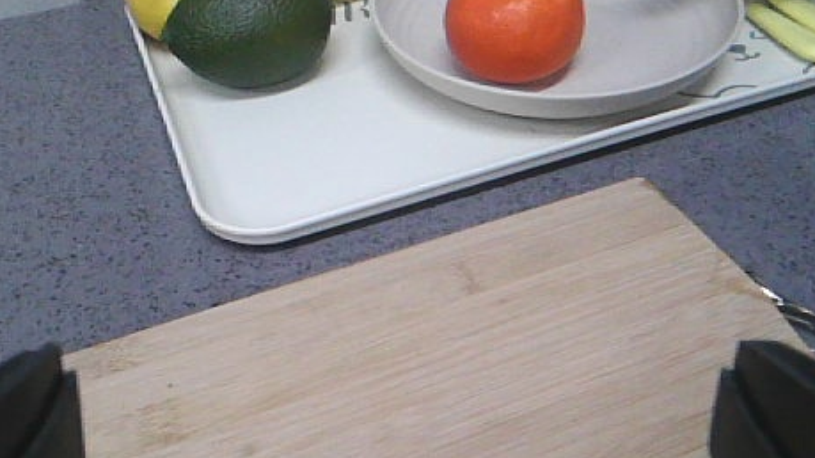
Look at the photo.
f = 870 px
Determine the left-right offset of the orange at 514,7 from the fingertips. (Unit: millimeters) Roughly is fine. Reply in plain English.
65 millimetres to the right to line up with the orange at 514,7.

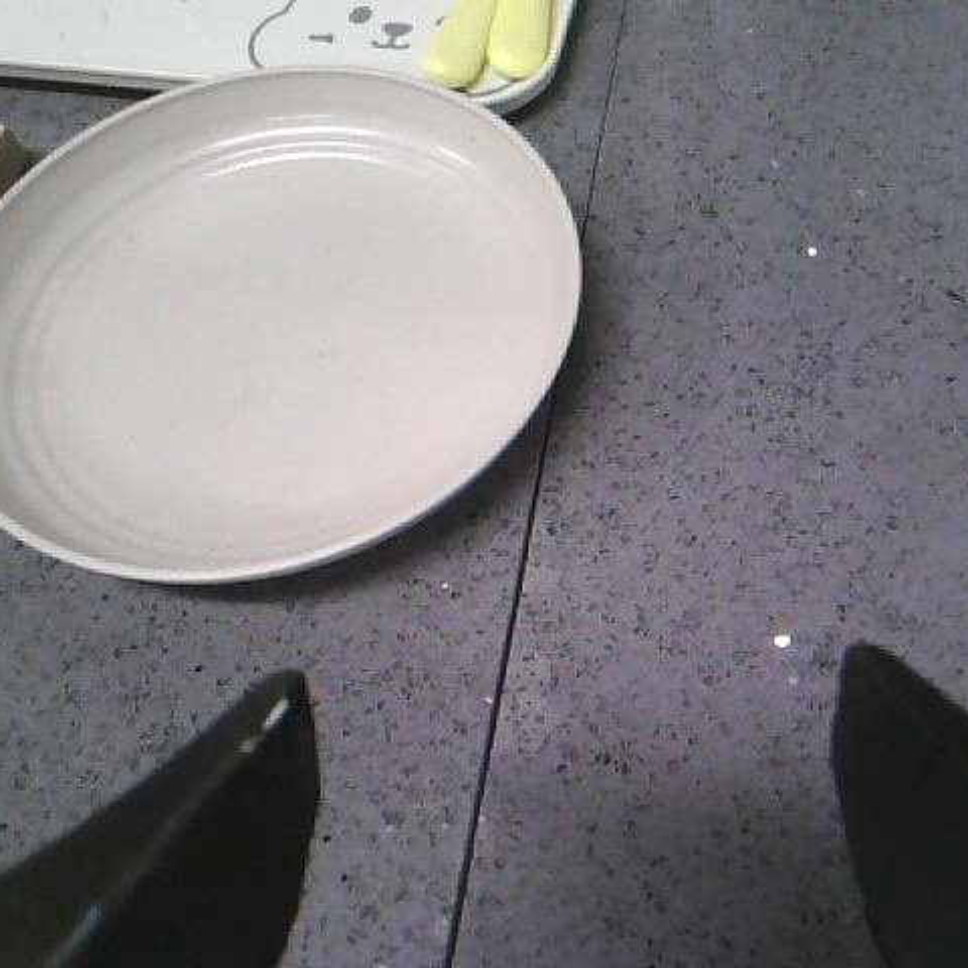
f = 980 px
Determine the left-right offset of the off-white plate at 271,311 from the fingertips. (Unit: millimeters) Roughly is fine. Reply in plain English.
100 millimetres to the left to line up with the off-white plate.

